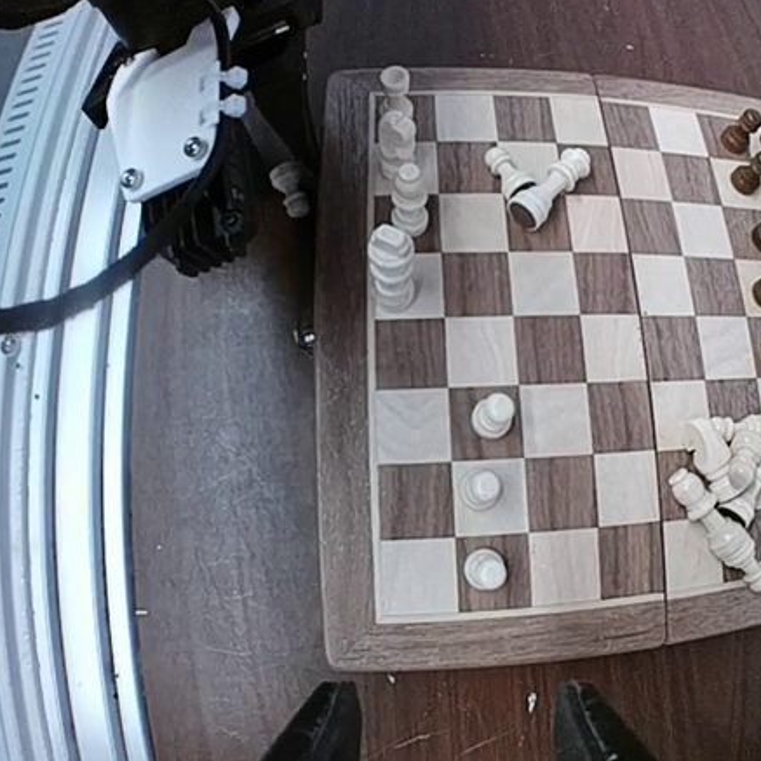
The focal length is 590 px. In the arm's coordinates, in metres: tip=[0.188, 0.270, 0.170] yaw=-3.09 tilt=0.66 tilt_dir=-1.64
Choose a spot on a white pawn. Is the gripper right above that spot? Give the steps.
White pawn: at (530, 206)
Spot straight below the gripper: (426, 618)
Error right in the image ≈ 0.046 m
Error up in the image ≈ 0.169 m
Image right, in the arm's axes = (cos(yaw), sin(yaw)) = (cos(-3.09), sin(-3.09)) = (-0.999, -0.052)
Image up, in the arm's axes = (-sin(yaw), cos(yaw)) = (0.052, -0.999)
Move = error right * image right + error up * image up = 0.046 * (-0.999, -0.052) + 0.169 * (0.052, -0.999) = (-0.037, -0.171) m
Target = tip + move = (0.188, 0.270) + (-0.037, -0.171) = (0.151, 0.099) m
Distance to move = sqrt((-0.037)^2 + (-0.171)^2) = 0.175 m
Lined up (within 0.02 m)? 0.175 >= 0.02, so no
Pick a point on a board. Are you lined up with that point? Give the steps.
Board: at (615, 319)
Spot straight below the gripper: (426, 618)
Error right in the image ≈ 0.084 m
Error up in the image ≈ 0.124 m
Image right, in the arm's axes = (cos(yaw), sin(yaw)) = (cos(-3.09), sin(-3.09)) = (-0.999, -0.052)
Image up, in the arm's axes = (-sin(yaw), cos(yaw)) = (0.052, -0.999)
Move = error right * image right + error up * image up = 0.084 * (-0.999, -0.052) + 0.124 * (0.052, -0.999) = (-0.077, -0.128) m
Target = tip + move = (0.188, 0.270) + (-0.077, -0.128) = (0.111, 0.142) m
Distance to move = sqrt((-0.077)^2 + (-0.128)^2) = 0.149 m
Lined up (within 0.02 m)? 0.149 >= 0.02, so no
